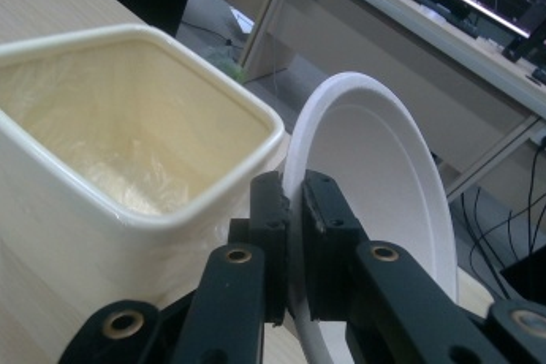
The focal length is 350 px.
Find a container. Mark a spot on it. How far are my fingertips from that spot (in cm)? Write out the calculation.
Where the fingertips would meet: at (284, 194), depth ≈ 11.2 cm
Container: at (125, 141), depth ≈ 34.1 cm
Forward = object depth - fingertip depth = 34.1 - 11.2 = 22.9 cm
Right of the fingertips ≈ -13.9 cm
Down from the fingertips ≈ -3.8 cm
Total distance = √(forward² + right² + down²) = √(22.9² + (-13.9)² + (-3.8)²) = 27.1 cm
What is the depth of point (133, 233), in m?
0.16
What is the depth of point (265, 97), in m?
1.79
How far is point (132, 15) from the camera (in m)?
0.58
